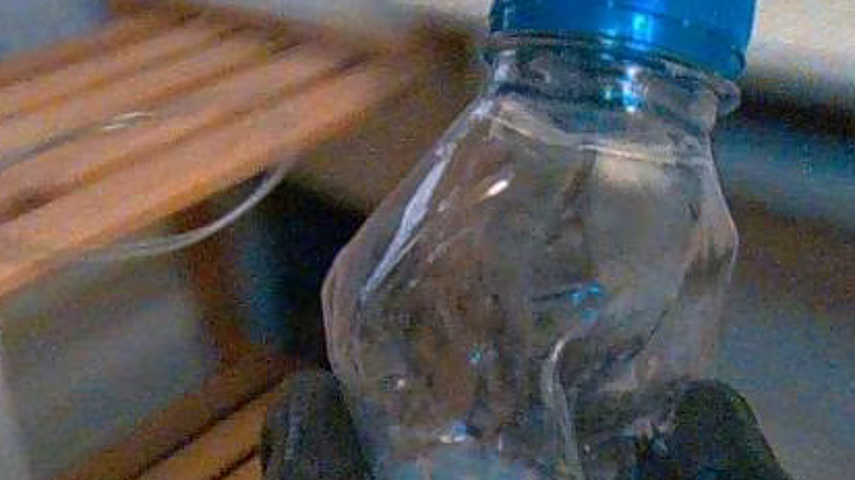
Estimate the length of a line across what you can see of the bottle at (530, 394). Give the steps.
Real size ≈ 3.4 cm
Endpoints: (338, 376), (670, 407)
Size in the image = √((670 - 338)² + (407 - 376)²) = 333 px
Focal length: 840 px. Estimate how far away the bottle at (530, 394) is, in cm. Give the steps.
Distance from the camera = focal length × real size / size in the image = 840 × 3.4 / 333 = 8.6 cm
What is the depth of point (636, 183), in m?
0.082
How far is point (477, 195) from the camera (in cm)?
8.4
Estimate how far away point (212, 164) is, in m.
0.555
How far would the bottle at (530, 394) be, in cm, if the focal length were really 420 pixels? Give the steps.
Distance from the camera = focal length × real size / size in the image = 420 × 3.4 / 333 = 4.3 cm
